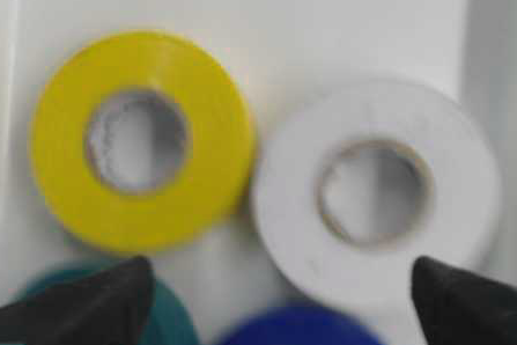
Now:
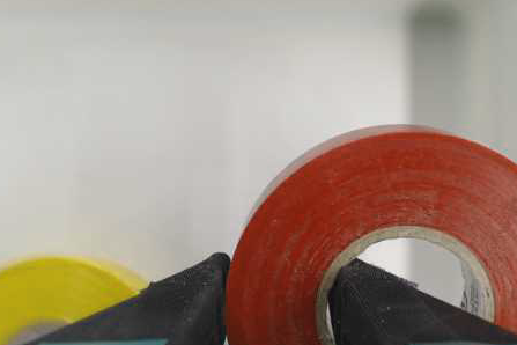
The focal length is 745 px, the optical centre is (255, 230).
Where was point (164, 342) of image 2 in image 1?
on the gripper
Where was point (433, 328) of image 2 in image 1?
on the gripper
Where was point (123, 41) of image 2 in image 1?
out of view
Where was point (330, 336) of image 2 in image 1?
moved
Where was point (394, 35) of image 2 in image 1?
out of view
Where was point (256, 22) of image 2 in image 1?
out of view
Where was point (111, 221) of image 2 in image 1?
[193, 15]
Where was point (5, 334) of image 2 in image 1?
[101, 99]
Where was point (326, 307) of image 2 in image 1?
moved
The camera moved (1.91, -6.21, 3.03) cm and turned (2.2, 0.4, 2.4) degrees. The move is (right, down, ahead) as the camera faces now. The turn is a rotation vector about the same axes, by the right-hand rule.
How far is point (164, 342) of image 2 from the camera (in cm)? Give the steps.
Match in image 1: it moves with the camera, so can't triangulate
Depth ≈ 10.7 cm
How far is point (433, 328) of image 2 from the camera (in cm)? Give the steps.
Match in image 1: it moves with the camera, so can't triangulate
Depth ≈ 10.3 cm
